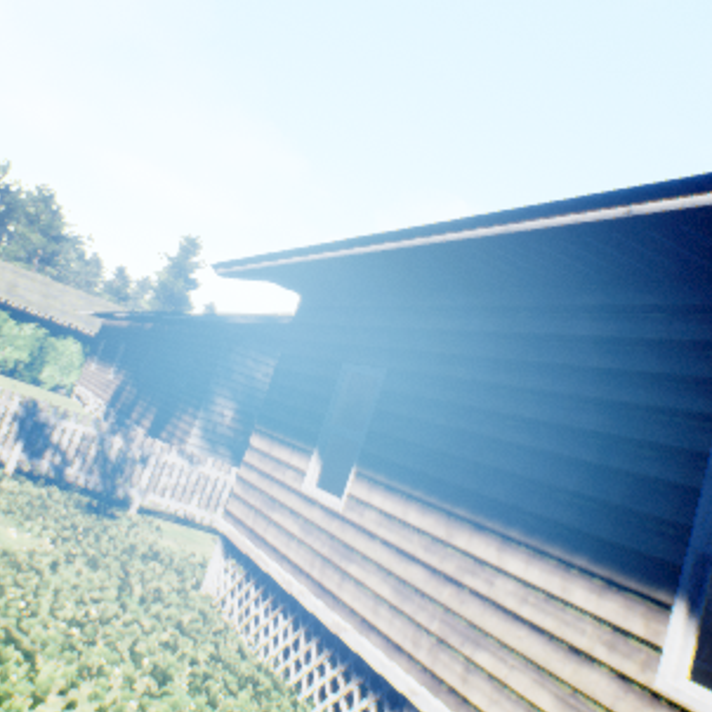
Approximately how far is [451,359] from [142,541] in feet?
23.8

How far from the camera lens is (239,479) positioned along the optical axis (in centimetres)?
1088

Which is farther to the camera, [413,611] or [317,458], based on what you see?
[317,458]

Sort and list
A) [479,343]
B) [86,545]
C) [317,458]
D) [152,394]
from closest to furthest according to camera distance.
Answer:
[479,343] → [317,458] → [86,545] → [152,394]

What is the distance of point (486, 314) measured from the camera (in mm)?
7259

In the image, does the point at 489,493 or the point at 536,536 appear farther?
the point at 489,493

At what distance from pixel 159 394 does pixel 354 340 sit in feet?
49.2

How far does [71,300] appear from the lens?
43.2 metres

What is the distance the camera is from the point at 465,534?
21.5ft

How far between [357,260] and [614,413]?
112 inches

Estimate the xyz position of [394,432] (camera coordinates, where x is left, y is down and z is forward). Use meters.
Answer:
(-0.36, 0.75, 7.91)

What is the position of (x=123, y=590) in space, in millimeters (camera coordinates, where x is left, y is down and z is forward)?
(2896, 2857, 9395)

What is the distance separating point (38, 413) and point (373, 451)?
8.20 m

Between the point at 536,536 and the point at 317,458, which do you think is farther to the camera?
the point at 317,458

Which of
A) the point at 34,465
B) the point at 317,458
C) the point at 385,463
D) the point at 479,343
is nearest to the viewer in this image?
the point at 479,343

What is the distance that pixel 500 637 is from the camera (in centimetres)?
588

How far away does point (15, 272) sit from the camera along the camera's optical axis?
42.7 meters

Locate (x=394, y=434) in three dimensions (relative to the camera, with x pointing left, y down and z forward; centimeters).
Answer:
(-36, 77, 790)

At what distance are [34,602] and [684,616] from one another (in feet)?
19.5

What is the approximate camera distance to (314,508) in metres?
8.79

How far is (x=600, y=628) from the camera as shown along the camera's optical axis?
521 centimetres

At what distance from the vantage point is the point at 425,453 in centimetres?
736

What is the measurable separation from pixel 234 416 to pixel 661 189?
16.4m
